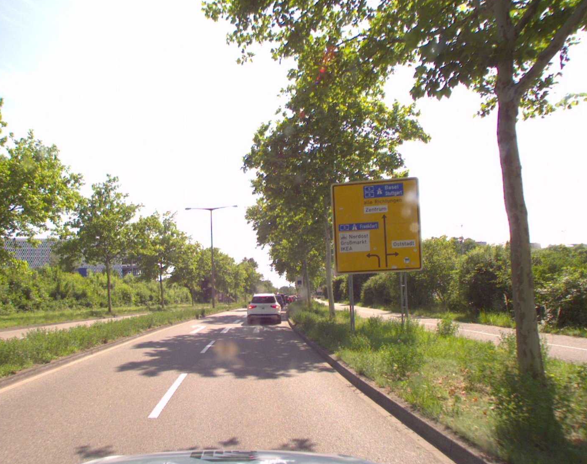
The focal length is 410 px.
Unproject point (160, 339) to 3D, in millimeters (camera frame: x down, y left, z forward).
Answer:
(3850, 4911, 14097)

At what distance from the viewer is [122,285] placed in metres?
68.3

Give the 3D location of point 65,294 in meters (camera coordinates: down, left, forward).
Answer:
(7.46, 28.98, 47.12)

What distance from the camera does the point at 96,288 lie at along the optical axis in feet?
181

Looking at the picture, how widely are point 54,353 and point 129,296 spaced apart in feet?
197

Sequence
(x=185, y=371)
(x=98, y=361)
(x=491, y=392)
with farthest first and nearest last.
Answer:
(x=98, y=361) > (x=185, y=371) > (x=491, y=392)

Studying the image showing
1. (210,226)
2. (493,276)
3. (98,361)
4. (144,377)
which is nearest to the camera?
(144,377)

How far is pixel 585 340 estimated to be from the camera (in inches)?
496

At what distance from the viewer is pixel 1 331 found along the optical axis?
17165 millimetres

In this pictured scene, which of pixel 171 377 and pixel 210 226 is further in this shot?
pixel 210 226

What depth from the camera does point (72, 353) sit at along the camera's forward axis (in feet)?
29.1

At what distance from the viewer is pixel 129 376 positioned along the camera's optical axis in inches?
280

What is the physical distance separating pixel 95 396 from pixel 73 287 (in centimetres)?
5471

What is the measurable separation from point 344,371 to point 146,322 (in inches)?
429

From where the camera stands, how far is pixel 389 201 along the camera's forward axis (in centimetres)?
1496

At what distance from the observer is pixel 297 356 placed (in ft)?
33.9

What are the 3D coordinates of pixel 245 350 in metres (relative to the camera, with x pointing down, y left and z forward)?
(3.29, 1.38, 11.22)

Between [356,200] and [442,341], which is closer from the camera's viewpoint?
[442,341]

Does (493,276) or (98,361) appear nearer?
(98,361)

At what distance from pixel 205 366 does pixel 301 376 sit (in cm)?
228

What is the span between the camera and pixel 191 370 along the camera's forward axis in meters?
8.00

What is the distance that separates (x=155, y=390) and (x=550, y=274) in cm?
1682

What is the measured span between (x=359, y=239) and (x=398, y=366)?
8.35 m
